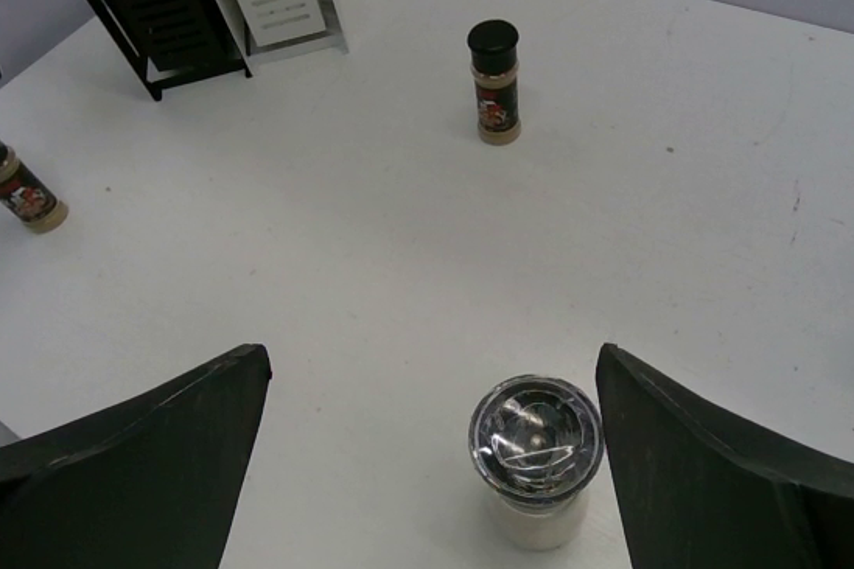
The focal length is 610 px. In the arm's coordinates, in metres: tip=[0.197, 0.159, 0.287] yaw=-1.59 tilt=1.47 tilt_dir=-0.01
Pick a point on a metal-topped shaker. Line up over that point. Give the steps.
Metal-topped shaker: pixel (535, 457)
Going straight down, the gripper lands at: (500, 560)
Error right in the image ≈ 0.026 m
Error up in the image ≈ 0.022 m
Image right, in the arm's axes = (cos(yaw), sin(yaw)) = (cos(-1.59), sin(-1.59)) = (-0.019, -1.000)
Image up, in the arm's axes = (-sin(yaw), cos(yaw)) = (1.000, -0.019)
Move = error right * image right + error up * image up = 0.026 * (-0.019, -1.000) + 0.022 * (1.000, -0.019) = (0.022, -0.026) m
Goal = tip + move = (0.197, 0.159) + (0.022, -0.026) = (0.219, 0.133) m
Distance to move = sqrt(0.022^2 + (-0.026)^2) = 0.034 m
Already lined up (within 0.02 m)? 0.034 >= 0.02, so no
